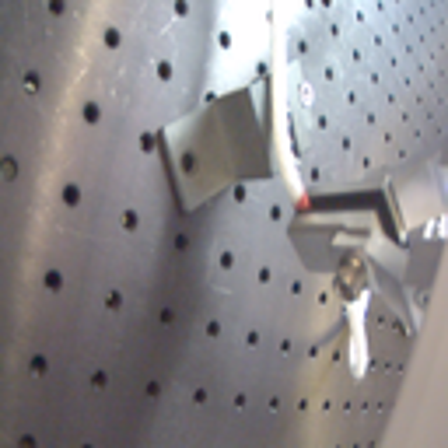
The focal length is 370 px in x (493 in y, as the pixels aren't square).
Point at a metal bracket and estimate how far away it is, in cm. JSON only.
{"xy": [218, 148], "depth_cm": 16.1}
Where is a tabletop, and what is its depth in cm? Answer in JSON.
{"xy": [106, 334], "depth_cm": 13.6}
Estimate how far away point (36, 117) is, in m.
0.117
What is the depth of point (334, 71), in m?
0.214
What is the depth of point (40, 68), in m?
0.117
